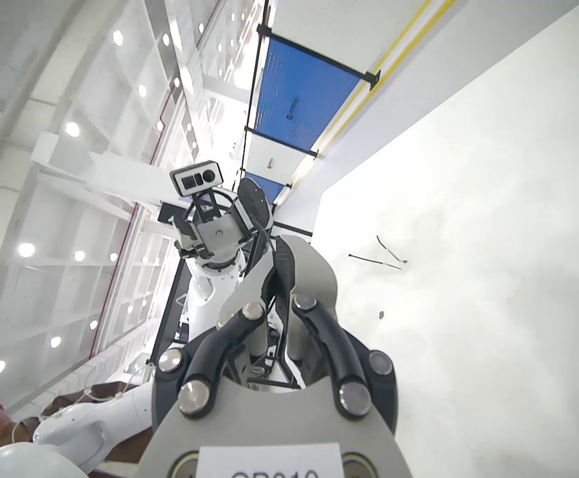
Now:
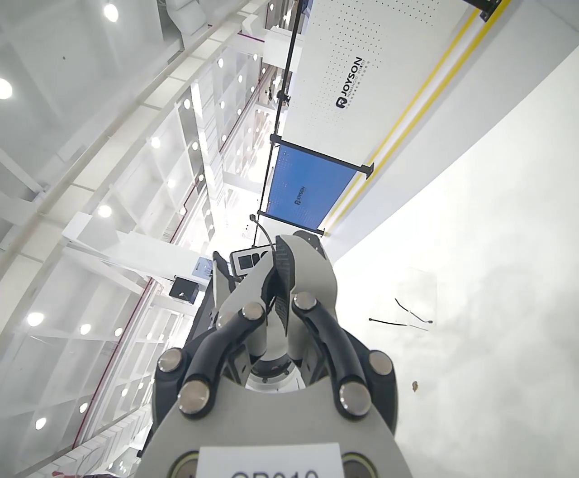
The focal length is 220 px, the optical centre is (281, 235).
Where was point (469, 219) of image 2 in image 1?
[462, 161]
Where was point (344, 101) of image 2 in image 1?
out of view
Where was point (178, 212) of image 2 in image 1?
[154, 126]
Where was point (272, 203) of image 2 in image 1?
[261, 117]
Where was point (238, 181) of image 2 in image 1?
[221, 87]
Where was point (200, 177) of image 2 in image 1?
[175, 82]
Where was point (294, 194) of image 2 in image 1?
[286, 106]
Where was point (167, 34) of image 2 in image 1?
out of view
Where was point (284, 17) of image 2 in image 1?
out of view
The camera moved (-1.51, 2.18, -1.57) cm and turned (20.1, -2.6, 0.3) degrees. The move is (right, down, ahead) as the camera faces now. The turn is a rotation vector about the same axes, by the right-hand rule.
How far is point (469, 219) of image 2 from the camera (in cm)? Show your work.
Same point in image 1: (462, 161)
Lens distortion: too large to triangulate
Depth by eye ≈ 29.4 cm
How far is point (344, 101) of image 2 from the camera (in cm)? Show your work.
Same point in image 1: out of view, so can't triangulate
Depth by eye ≈ 156.8 cm
